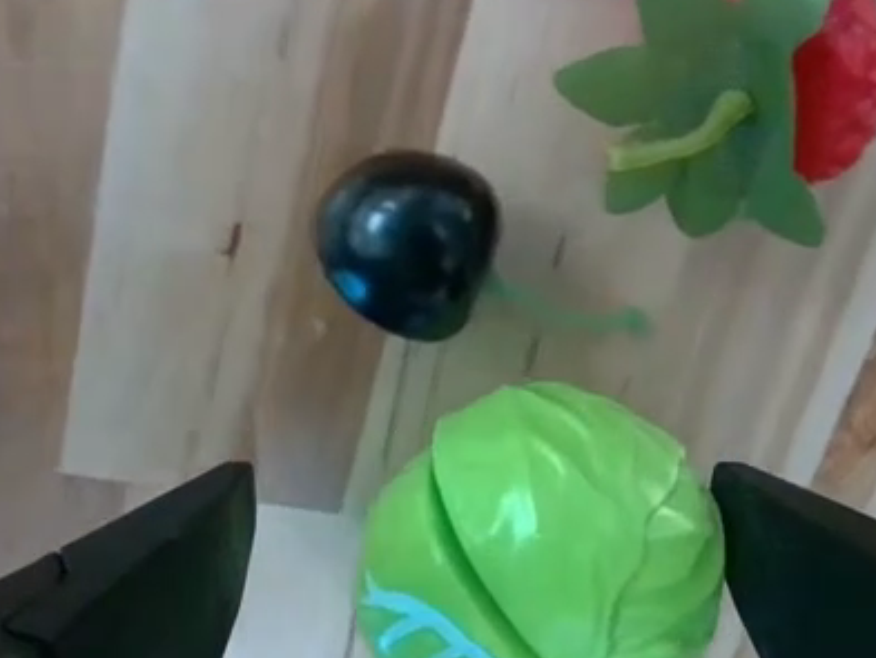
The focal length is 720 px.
If the bright green leafy ball got shoved toward the red strawberry at column 845, row 59, would it move to the right from the camera's view?
yes
A hand sweeping in sideways from the right side of the frame would come level with which one first, the red strawberry at column 845, row 59 or the bright green leafy ball?
the red strawberry
In top-left-origin pixel coordinates, is the y of the bright green leafy ball minus the y of the red strawberry at column 845, row 59 negative or positive?
positive
